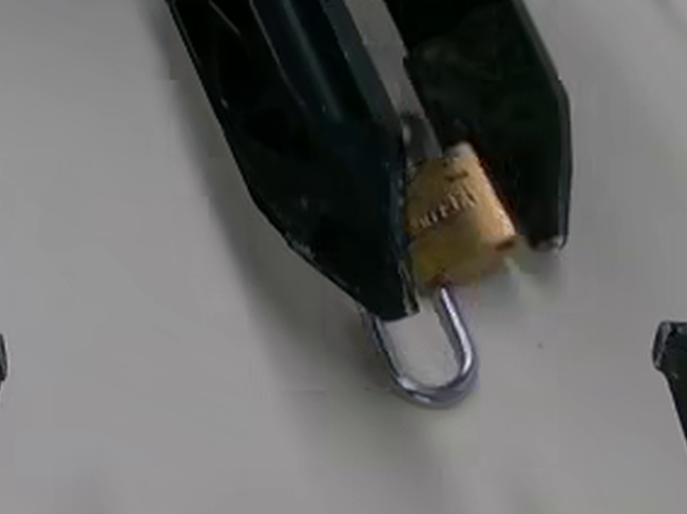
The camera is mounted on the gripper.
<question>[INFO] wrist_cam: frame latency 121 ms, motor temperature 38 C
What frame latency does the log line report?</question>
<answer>121 ms</answer>
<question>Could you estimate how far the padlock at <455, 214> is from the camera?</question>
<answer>0.190 m.</answer>
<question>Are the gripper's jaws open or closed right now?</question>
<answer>Partly open</answer>
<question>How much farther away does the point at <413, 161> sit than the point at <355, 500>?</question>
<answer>0.036 m.</answer>
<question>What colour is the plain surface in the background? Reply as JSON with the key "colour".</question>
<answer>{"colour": "grey"}</answer>
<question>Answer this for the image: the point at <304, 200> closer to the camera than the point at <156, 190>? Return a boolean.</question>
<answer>True</answer>
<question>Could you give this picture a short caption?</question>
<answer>A gripper and a padlock</answer>
